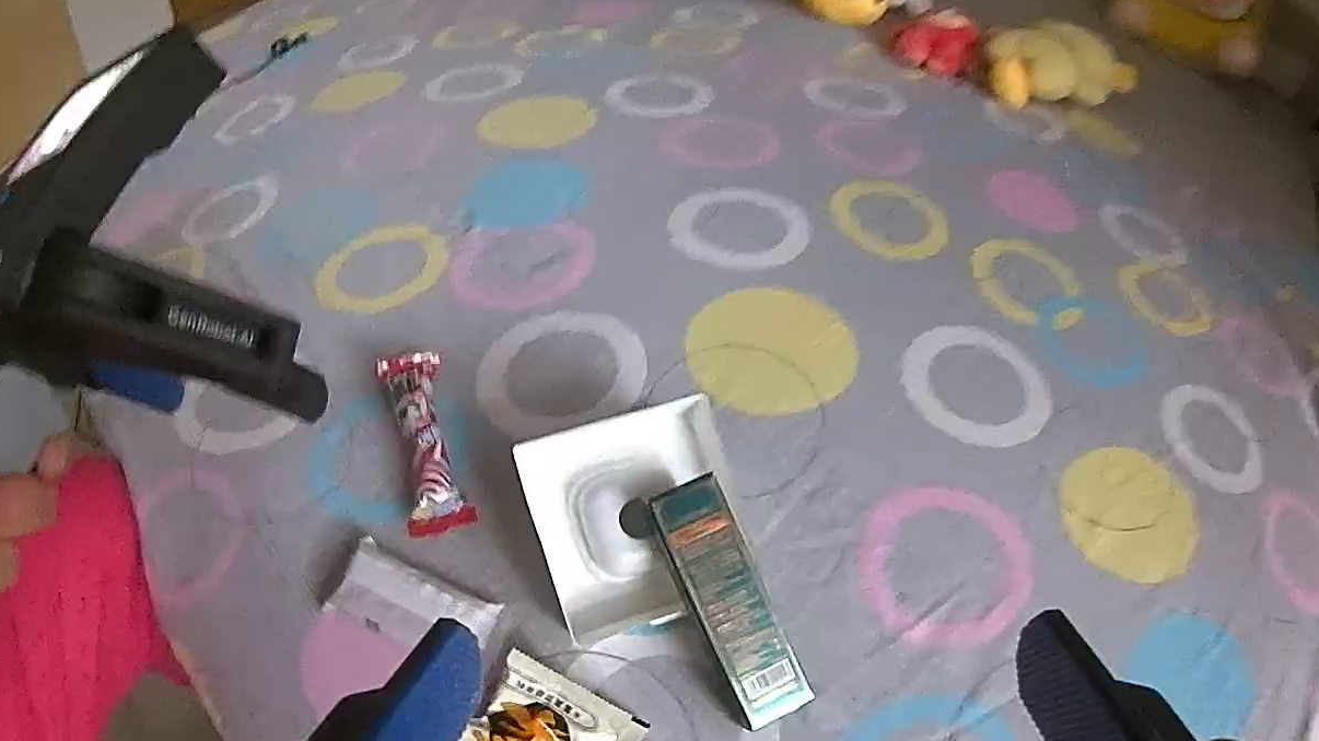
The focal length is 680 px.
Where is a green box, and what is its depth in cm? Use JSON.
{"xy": [734, 600], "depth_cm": 30.1}
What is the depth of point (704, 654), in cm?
32.4
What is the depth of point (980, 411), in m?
0.432
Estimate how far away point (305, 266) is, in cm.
44.0
